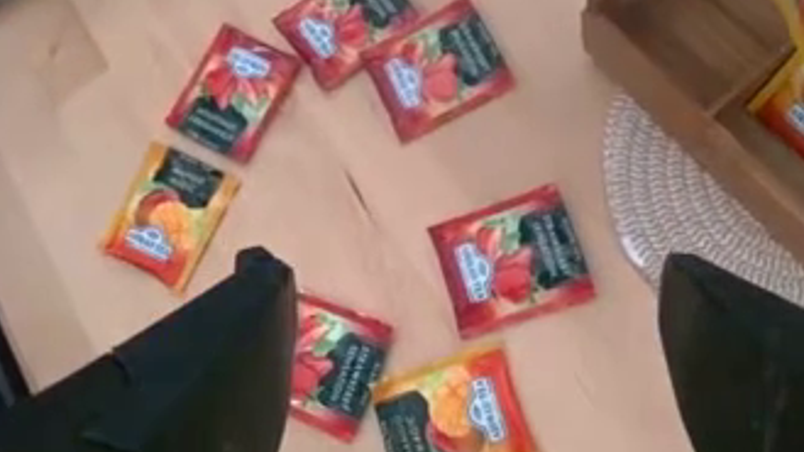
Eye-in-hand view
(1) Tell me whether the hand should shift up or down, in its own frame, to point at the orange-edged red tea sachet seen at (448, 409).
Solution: Down
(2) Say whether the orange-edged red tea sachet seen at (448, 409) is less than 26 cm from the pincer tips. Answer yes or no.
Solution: No
